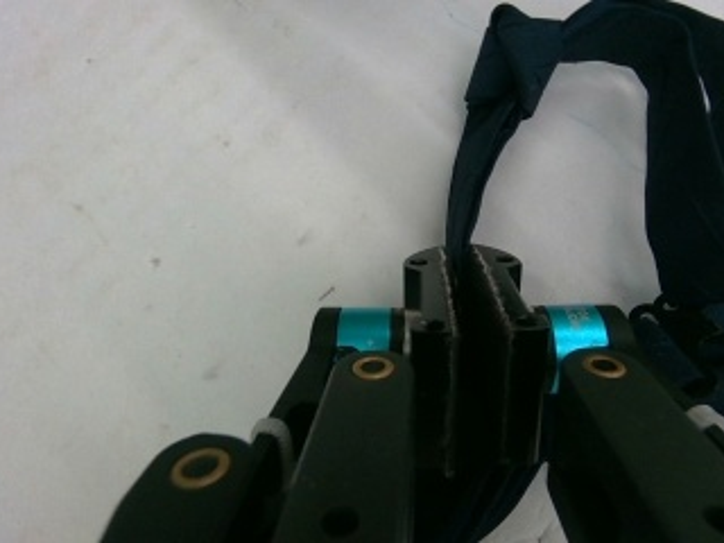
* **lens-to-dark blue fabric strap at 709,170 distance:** 8.5 centimeters
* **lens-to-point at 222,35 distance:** 14.1 centimeters
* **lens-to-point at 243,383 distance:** 11.8 centimeters
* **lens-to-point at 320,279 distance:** 12.1 centimeters
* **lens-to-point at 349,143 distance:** 12.8 centimeters
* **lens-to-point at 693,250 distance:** 8.6 centimeters
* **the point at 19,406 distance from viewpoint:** 12.5 centimeters
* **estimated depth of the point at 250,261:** 12.4 centimeters
